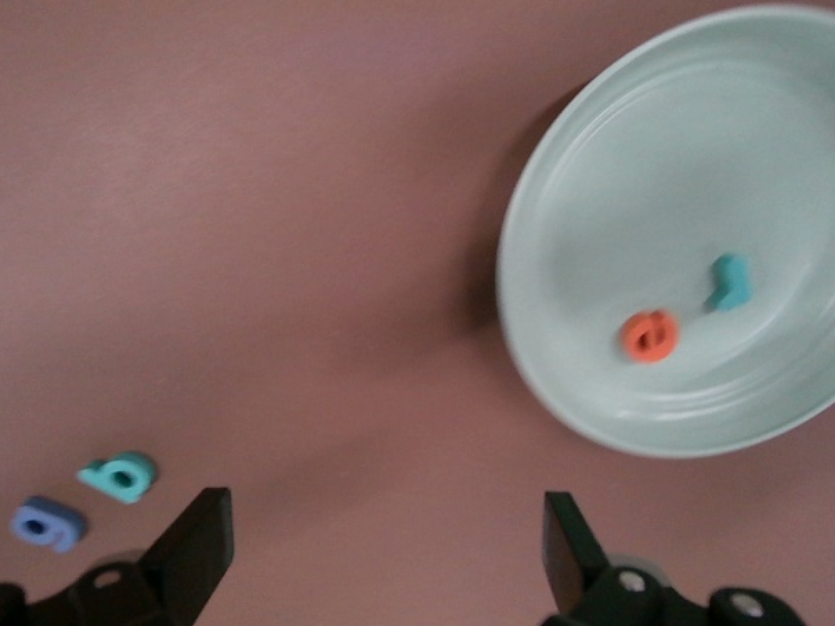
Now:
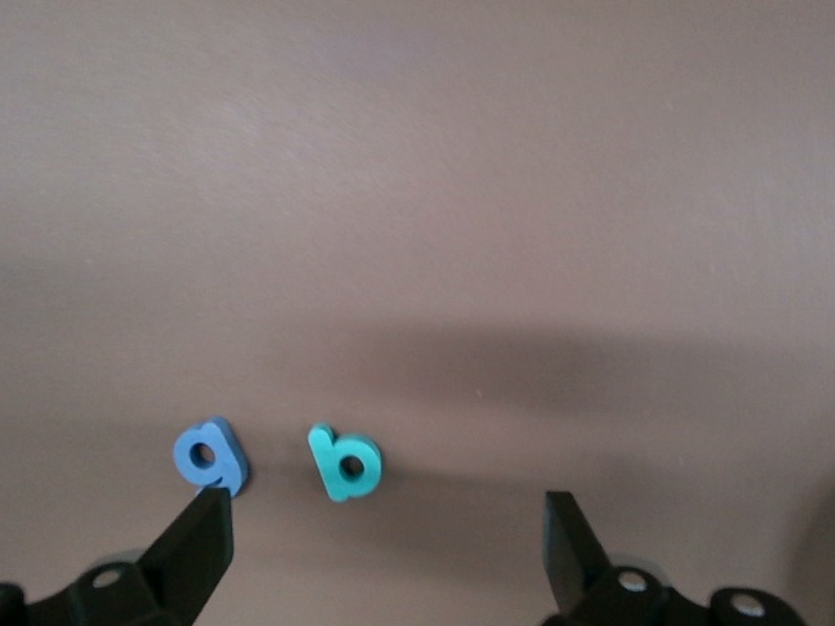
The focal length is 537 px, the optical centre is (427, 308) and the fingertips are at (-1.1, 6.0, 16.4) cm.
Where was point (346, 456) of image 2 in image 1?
[113, 474]
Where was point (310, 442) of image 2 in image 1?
[85, 480]
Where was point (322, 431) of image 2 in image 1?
[86, 469]
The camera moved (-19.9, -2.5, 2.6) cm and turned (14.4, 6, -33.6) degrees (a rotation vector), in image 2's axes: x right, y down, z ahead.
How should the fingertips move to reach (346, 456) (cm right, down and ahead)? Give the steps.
Same point in image 1: (113, 474)
Lens distortion: small
With the camera's turn undone = (113, 474) rotated by (-14.4, -6, 33.6) degrees = (-80, 386)
Shift in x = -80 - 346 = -426 px
Pixels from centre = -80 - 427 = -507 px
Depth = (focal length * move right - pixels from centre * move ahead) / shift = (537 * (-19.9) - (-507) * 2.6) / (-426) = (-10686.3 - (-1318.2)) / (-426) = -9368.1 / (-426) = 22.0 cm
Right of the camera = (x - centre x) * depth / focal length = (346 - 427) * 22.0 / 537 = -3.3 cm
Down from the camera = (y - centre y) * depth / focal length = (456 - 308) * 22.0 / 537 = 6.1 cm
Offset = (right, down, depth) - fingertips = (-3.3, 6.1, 22.0) - (-1.1, 6.0, 16.4) = (-2.2, 0.1, 5.6) cm
Would closing now pinch that exact spot? no
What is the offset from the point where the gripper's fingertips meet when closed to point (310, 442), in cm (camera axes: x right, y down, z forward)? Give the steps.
Same point in image 1: (85, 480)
Lens distortion: small
With the camera's turn undone = (85, 480) rotated by (-14.4, -6, 33.6) degrees = (-113, 374)
Shift in x = -113 - 310 = -423 px
Pixels from centre = -113 - 427 = -540 px
Depth = (focal length * move right - pixels from centre * move ahead) / shift = (537 * (-19.9) - (-540) * 2.6) / (-423) = (-10686.3 - (-1404)) / (-423) = -9282.3 / (-423) = 21.9 cm
Right of the camera = (x - centre x) * depth / focal length = (310 - 427) * 21.9 / 537 = -4.8 cm
Down from the camera = (y - centre y) * depth / focal length = (442 - 308) * 21.9 / 537 = 5.5 cm
Offset = (right, down, depth) - fingertips = (-4.8, 5.5, 21.9) - (-1.1, 6.0, 16.4) = (-3.7, -0.5, 5.5) cm
Would closing now pinch that exact spot? no
